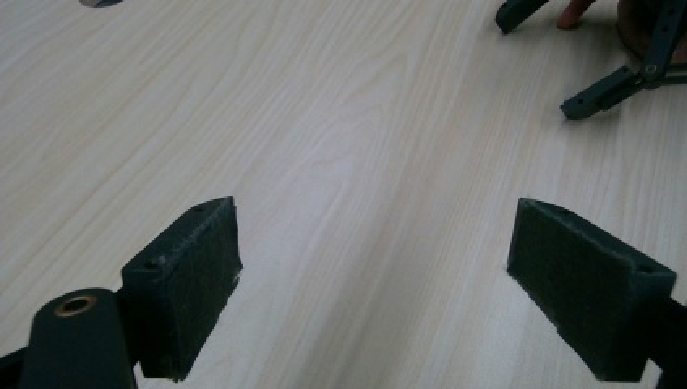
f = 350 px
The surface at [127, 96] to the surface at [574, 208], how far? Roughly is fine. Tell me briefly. approx 0.32 metres
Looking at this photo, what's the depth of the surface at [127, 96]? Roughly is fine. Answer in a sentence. I'd say 0.26 metres.
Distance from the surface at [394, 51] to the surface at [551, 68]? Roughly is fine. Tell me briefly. Around 0.12 metres, point to point.
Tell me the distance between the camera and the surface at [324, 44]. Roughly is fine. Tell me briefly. Approximately 0.28 metres.
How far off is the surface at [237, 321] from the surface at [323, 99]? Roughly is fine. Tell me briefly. About 0.16 metres apart.
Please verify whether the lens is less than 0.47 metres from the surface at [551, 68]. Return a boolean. True
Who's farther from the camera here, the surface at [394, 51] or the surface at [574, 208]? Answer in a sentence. That's the surface at [394, 51].
